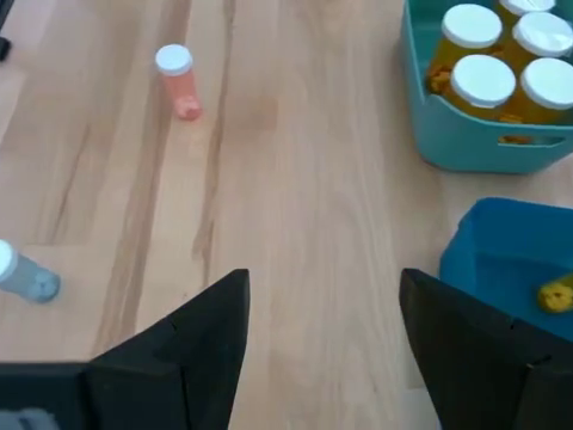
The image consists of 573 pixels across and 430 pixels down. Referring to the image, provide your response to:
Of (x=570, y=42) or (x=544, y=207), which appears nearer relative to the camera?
(x=544, y=207)

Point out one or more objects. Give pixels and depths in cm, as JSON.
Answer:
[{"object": "blue bin", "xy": [500, 258], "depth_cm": 29.3}]

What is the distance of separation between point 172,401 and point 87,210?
0.939 feet

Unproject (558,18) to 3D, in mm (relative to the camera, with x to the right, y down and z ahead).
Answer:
(219, -159, 309)

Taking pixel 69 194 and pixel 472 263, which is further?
pixel 69 194

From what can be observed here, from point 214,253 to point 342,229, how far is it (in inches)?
3.92

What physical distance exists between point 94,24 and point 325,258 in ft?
1.094

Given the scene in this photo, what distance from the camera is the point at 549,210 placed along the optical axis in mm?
241

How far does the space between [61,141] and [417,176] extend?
0.304 m

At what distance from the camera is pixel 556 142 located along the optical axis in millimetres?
275

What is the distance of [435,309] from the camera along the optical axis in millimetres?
84

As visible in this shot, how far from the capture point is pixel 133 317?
0.268 metres

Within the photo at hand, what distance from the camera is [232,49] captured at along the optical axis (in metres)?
0.380

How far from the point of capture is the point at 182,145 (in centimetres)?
33.0

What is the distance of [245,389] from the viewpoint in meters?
0.250

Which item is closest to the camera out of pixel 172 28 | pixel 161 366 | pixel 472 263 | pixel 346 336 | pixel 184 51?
pixel 161 366

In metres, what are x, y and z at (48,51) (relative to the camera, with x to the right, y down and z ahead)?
(-0.231, -0.158, 0.372)

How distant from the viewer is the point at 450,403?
0.261 ft
